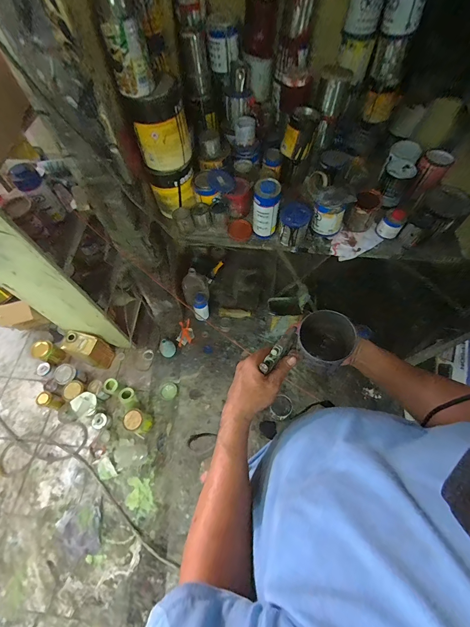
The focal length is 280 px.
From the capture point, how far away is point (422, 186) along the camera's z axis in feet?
3.547

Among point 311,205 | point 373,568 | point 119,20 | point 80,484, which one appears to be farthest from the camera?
point 80,484

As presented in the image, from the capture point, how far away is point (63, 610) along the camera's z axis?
3.695 ft

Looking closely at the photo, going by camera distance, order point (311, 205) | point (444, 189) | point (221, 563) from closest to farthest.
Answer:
point (221, 563)
point (311, 205)
point (444, 189)

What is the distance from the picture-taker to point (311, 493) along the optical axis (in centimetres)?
27.2

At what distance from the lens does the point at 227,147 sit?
100.1 cm

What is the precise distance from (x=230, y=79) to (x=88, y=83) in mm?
537

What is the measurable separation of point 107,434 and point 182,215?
1065 mm

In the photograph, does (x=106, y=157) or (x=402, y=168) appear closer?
(x=106, y=157)

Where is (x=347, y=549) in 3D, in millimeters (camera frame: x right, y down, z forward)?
(77, 162, 194)

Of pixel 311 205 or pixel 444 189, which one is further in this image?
pixel 444 189

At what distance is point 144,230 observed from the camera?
102.3 centimetres

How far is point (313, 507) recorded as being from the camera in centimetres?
25.0

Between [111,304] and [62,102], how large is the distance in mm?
971

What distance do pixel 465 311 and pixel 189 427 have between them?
51.59 inches

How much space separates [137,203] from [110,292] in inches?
27.69

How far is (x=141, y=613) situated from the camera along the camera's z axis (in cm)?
111.4

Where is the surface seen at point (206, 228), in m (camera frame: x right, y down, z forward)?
(-0.107, -0.317, 1.061)

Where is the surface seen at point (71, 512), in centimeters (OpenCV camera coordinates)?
(-72.6, 88.6, 126.1)

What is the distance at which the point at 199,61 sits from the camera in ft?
2.987

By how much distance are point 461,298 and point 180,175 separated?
3.723 feet

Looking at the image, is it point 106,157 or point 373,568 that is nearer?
point 373,568

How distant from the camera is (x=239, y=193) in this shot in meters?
1.010
